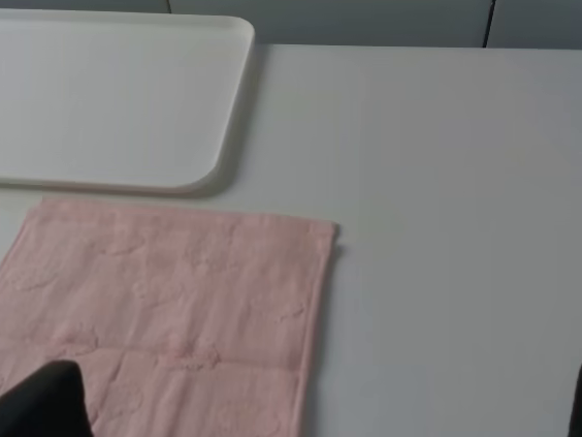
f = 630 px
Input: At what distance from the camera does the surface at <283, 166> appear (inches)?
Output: ~20.2 in
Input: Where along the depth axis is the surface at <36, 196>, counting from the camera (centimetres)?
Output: ~50.2 cm
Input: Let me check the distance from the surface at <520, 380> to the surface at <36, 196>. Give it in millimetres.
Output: ~377 mm
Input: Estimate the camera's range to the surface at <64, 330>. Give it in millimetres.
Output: ~423 mm
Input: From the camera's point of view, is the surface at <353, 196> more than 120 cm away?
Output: no
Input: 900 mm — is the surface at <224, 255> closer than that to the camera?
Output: yes
